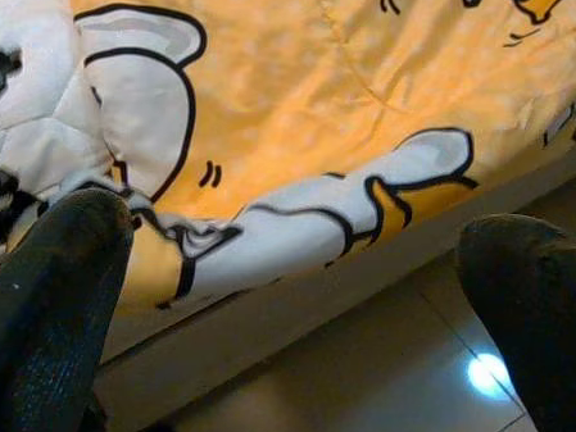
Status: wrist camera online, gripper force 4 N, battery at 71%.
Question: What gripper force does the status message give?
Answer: 4 N

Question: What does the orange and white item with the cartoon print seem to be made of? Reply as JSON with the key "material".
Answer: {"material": "fabric"}

Question: Camera-wise, the spot at pixel [562, 244] or the spot at pixel [549, 78], which is closer?
Answer: The spot at pixel [562, 244]

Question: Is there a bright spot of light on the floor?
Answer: Yes, there is a bright spot of light on the floor.

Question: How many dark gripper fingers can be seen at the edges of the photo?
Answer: There are two dark gripper fingers.

Question: From where this photo was taken, how far away is the blanket at [335, 76]?
Answer: 0.415m

Question: Roughly how much farther back than the spot at pixel [572, 362] is the spot at pixel [568, 32]?
Answer: 0.353m

Question: Estimate the distance between the camera and the spot at pixel [459, 117].
Answer: 0.373m

